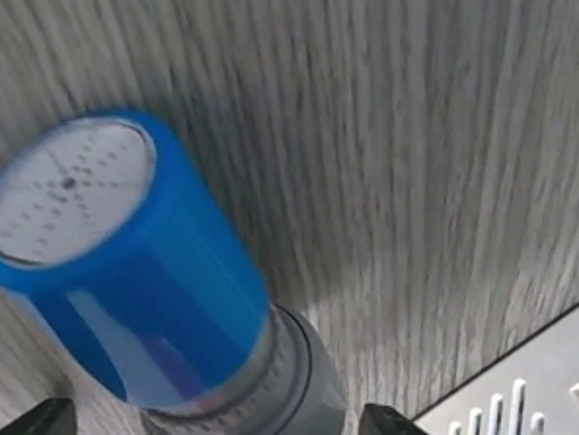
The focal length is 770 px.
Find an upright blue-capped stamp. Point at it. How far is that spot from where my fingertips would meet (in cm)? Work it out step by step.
Where the fingertips would meet: at (212, 409), depth ≈ 14.9 cm
Upright blue-capped stamp: at (156, 309), depth ≈ 9.2 cm
Ahead = object depth − fingertip depth = 9.2 − 14.9 = -5.7 cm
Right of the fingertips ≈ -0.6 cm
Down from the fingertips ≈ -1.9 cm
Straight-line distance = √(ahead² + right² + down²) = √((-5.7)² + (-0.6)² + (-1.9)²) = 6.0 cm
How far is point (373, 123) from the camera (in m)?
0.109
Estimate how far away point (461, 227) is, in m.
0.133
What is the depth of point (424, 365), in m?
0.171
